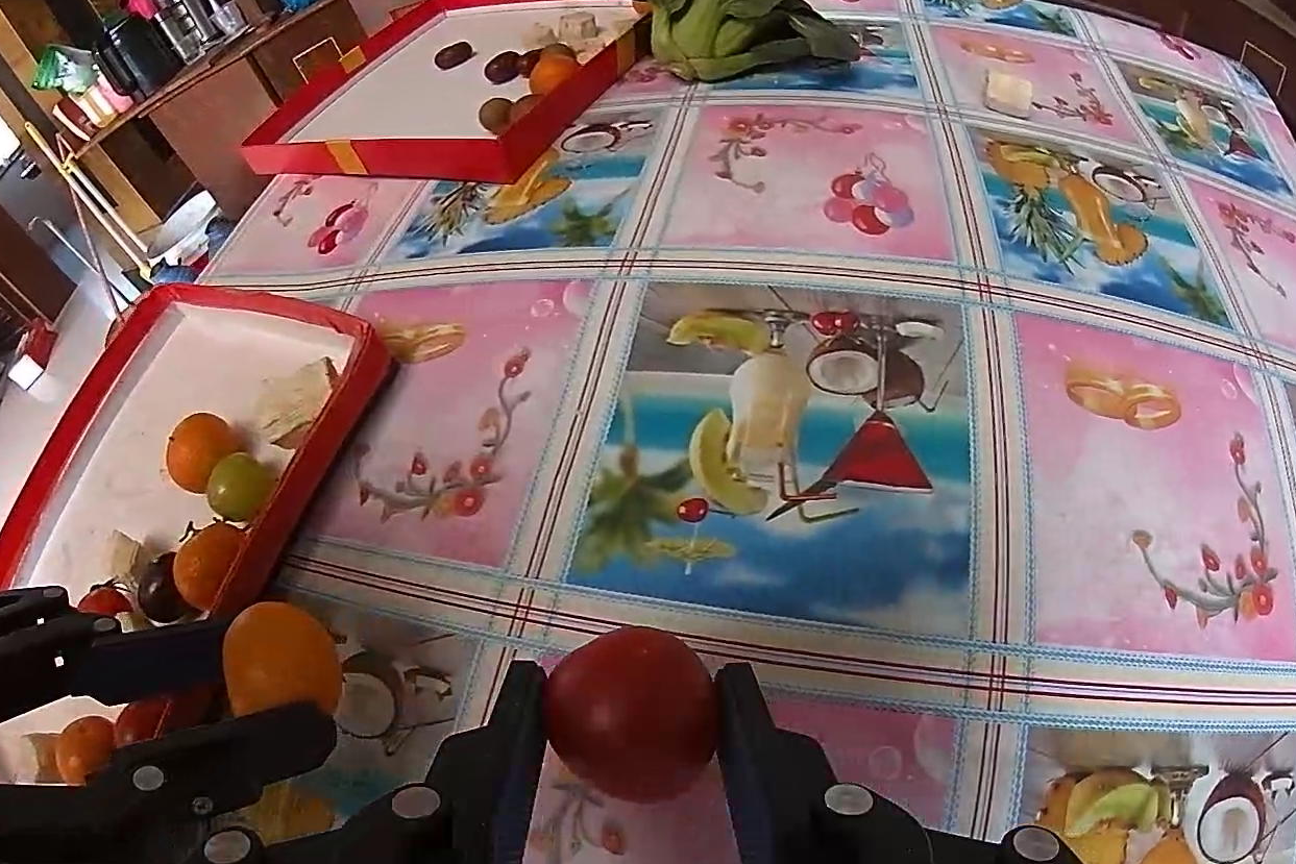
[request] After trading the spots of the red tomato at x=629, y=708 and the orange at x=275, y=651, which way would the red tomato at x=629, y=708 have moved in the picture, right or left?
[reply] left
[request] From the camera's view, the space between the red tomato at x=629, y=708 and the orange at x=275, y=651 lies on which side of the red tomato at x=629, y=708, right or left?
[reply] left
